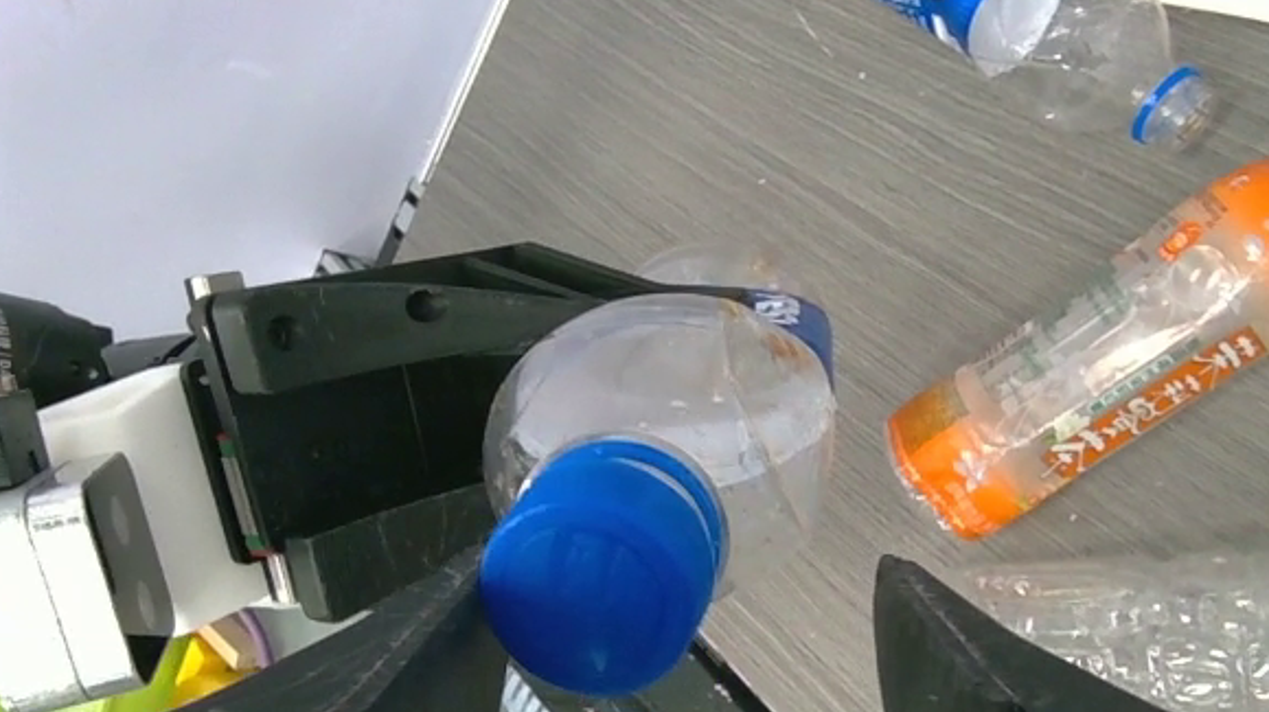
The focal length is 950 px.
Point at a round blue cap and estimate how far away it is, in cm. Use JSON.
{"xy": [603, 550], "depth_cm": 11.7}
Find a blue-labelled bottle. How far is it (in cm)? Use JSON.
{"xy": [1029, 3], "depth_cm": 36.6}
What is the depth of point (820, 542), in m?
0.474
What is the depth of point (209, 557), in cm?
21.6
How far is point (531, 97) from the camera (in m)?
0.620
